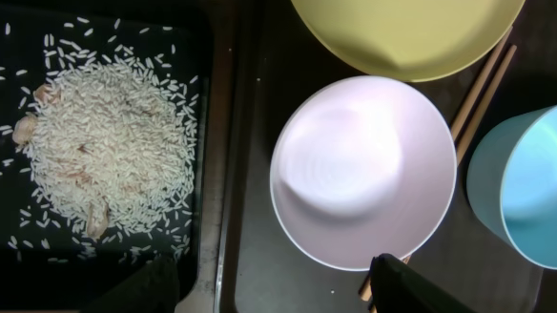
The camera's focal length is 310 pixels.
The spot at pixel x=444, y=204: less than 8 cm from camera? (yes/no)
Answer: no
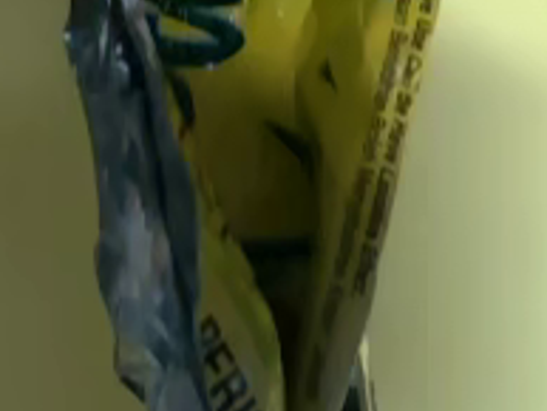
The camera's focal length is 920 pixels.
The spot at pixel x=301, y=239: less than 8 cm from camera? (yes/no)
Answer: no
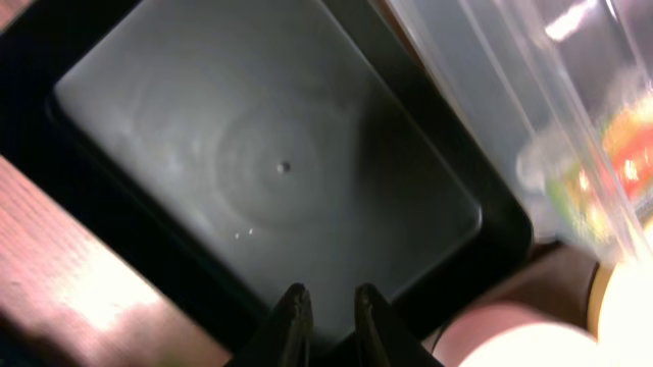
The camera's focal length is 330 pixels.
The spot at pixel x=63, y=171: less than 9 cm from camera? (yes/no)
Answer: no
